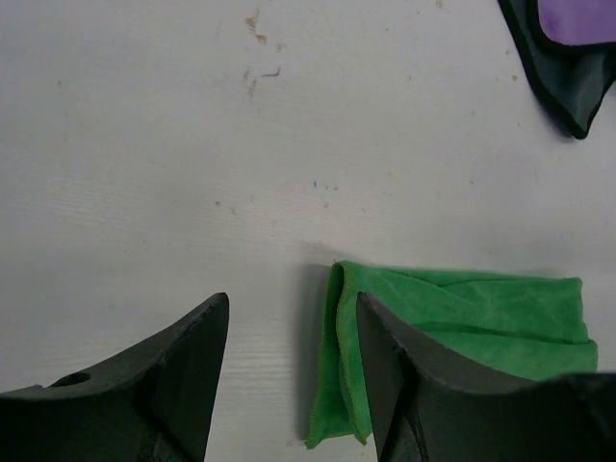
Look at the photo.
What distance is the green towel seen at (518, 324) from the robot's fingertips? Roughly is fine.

277 mm

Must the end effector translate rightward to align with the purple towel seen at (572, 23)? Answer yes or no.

yes

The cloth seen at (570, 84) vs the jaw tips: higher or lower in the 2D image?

higher

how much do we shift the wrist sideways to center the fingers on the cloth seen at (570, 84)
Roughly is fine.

right 276 mm

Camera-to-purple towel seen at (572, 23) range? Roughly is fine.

385 mm

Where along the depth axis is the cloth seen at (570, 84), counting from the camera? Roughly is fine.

384 mm

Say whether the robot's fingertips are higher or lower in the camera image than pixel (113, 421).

higher

